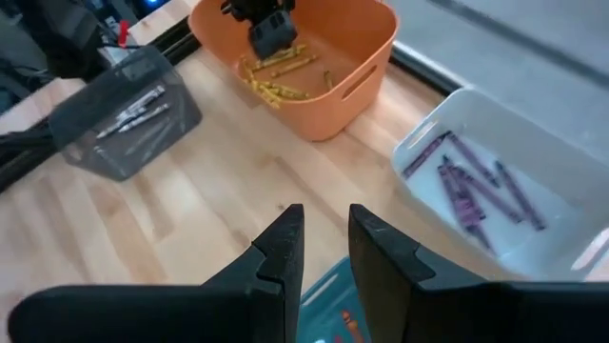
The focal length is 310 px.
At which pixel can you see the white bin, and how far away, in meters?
(557, 143), 0.316 meters

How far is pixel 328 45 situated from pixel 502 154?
310 mm

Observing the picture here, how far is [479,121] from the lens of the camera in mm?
371

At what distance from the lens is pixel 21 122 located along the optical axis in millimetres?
596

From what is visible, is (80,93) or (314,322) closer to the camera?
(314,322)

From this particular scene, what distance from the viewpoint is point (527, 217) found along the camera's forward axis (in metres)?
0.35

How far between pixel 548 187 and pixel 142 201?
0.54 m

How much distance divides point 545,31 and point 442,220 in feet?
5.63

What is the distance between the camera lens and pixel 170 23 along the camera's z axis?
2.109ft

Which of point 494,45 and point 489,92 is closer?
point 489,92

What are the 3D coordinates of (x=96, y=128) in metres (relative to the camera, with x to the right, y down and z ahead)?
(-0.360, -0.073, 0.538)

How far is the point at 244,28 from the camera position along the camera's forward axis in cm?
52.6

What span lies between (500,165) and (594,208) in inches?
3.76

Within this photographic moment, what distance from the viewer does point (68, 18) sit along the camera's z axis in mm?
436

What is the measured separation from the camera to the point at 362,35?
0.44m

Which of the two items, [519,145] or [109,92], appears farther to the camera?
[109,92]

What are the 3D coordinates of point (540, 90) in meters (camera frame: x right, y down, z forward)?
(1.054, -0.351, 1.351)

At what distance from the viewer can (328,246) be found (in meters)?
0.38
